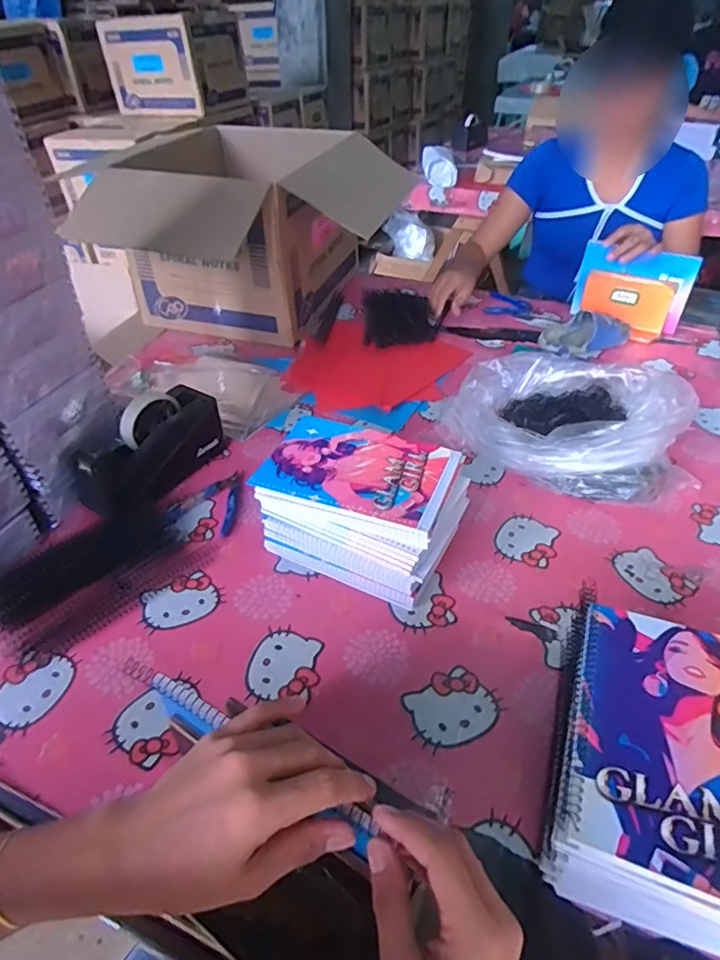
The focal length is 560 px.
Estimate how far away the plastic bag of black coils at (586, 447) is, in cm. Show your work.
Opposite edges: (439, 407), (676, 440)
True span ~ 33.9 cm
Span in pixels = sqrt((676 - 439)**2 + (440 - 407)**2) = 239 px
Depth = focal length * true span / span in pixels = 560 * 33.9 / 239 = 79.4 cm
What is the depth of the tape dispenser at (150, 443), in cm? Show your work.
Opposite edges: (82, 504), (212, 397)
True span ~ 22.5 cm
Span in pixels = sqrt((212 - 82)**2 + (504 - 397)**2) = 168 px
Depth = focal length * true span / span in pixels = 560 * 22.5 / 168 = 75.0 cm
